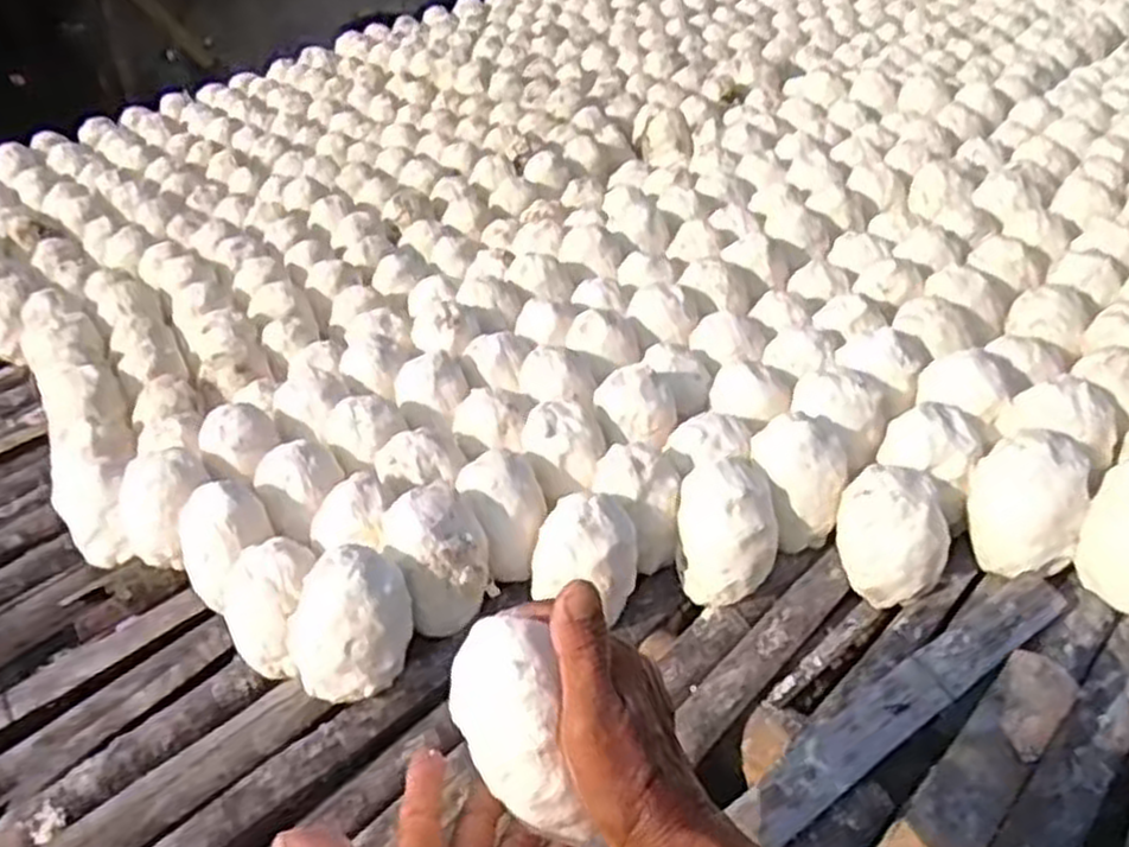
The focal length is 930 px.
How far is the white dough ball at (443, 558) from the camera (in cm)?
74.0
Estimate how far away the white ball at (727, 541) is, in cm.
76.2
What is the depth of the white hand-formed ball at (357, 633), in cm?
69.4
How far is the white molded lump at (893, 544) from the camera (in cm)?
74.7
